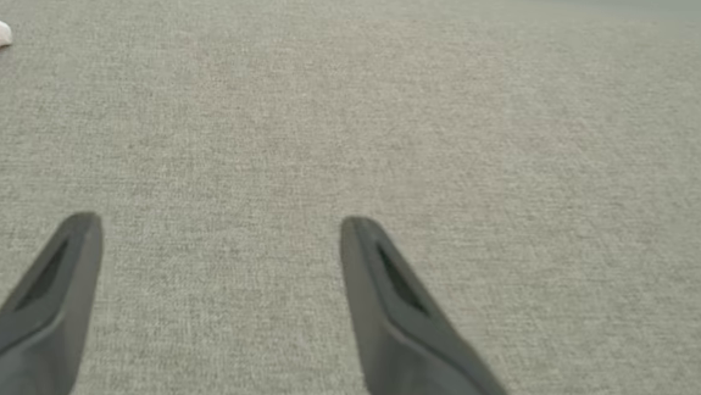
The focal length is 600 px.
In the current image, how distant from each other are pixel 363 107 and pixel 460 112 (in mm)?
43

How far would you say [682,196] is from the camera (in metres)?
0.272

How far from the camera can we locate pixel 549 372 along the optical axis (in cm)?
19.1

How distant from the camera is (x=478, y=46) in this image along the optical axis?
34.9 centimetres

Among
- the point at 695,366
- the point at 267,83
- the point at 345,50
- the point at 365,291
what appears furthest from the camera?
the point at 345,50

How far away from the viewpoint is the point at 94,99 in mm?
233

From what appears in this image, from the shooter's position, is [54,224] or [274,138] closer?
[54,224]

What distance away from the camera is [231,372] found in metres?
0.161

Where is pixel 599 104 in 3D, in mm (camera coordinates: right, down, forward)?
(114, -44, 319)

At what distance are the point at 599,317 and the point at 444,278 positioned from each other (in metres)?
0.048

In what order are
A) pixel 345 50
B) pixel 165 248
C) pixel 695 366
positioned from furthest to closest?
pixel 345 50, pixel 695 366, pixel 165 248

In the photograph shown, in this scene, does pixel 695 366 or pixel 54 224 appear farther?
pixel 695 366

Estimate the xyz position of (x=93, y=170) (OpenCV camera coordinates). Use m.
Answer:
(-0.092, -0.010, 0.202)

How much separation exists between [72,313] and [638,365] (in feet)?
0.581

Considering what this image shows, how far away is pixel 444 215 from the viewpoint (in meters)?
0.229

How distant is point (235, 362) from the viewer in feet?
0.537

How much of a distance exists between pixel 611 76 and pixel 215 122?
0.216 metres

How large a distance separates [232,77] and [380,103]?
6.7cm

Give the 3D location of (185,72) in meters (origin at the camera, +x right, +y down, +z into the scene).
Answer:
(-0.074, -0.058, 0.264)

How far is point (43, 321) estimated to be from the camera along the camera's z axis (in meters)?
0.072

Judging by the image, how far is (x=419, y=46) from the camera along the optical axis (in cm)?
33.2

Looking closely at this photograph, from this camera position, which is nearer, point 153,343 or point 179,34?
point 153,343

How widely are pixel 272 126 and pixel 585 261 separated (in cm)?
12.2
